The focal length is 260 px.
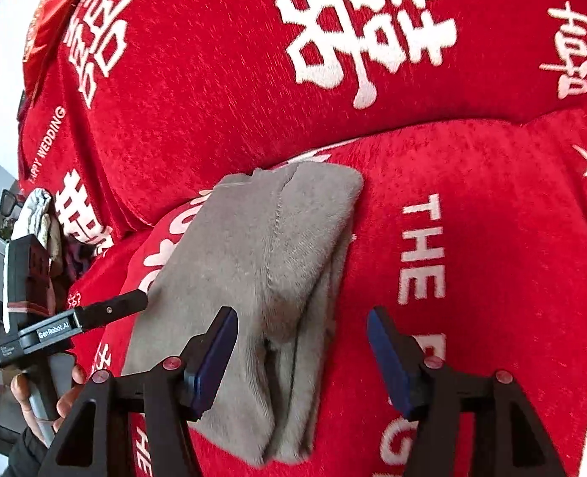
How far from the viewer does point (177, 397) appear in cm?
6.3

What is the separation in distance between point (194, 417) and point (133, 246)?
643 millimetres

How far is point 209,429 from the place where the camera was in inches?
5.26

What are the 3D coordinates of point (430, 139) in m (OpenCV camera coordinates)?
(0.156, -0.115, 0.255)

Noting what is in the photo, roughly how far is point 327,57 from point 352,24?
1.86 inches

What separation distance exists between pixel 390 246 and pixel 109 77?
0.47 meters

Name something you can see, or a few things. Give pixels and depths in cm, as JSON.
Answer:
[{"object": "garment", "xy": [261, 261], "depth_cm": 19.4}]

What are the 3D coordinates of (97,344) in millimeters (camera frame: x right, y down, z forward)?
(-429, 226, 413)

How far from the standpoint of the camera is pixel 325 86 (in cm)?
24.7

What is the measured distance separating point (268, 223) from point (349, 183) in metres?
0.08

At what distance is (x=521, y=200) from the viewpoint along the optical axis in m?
0.16

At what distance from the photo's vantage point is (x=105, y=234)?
2.080ft

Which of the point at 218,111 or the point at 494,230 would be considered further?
the point at 218,111

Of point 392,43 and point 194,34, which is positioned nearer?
point 392,43

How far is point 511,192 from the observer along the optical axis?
0.553 ft

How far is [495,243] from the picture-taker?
15.2 centimetres

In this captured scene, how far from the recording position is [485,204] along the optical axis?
0.17 metres

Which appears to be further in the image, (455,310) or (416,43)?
(416,43)
